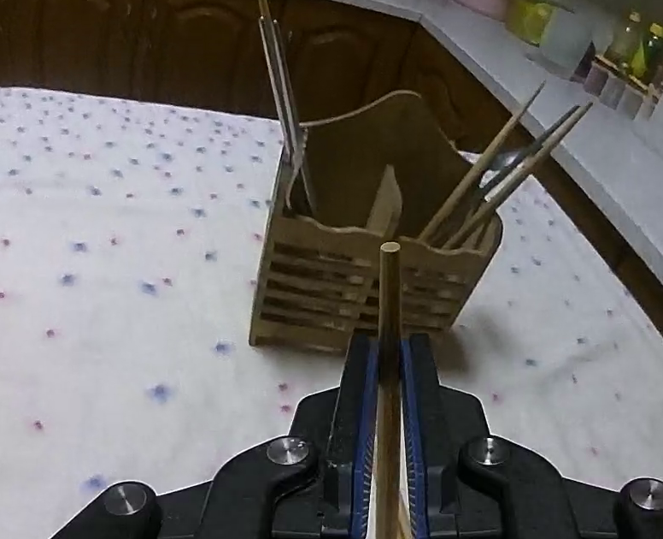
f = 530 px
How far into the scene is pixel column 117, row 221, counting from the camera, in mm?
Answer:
Maybe 435 mm.
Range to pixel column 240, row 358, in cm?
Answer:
Around 36.8 cm.
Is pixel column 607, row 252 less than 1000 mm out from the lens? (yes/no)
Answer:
yes
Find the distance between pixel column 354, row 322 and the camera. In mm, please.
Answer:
Close to 373 mm.
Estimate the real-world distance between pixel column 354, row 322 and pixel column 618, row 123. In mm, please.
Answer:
It's about 935 mm.
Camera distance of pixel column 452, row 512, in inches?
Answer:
It's roughly 2.6 in from the lens.
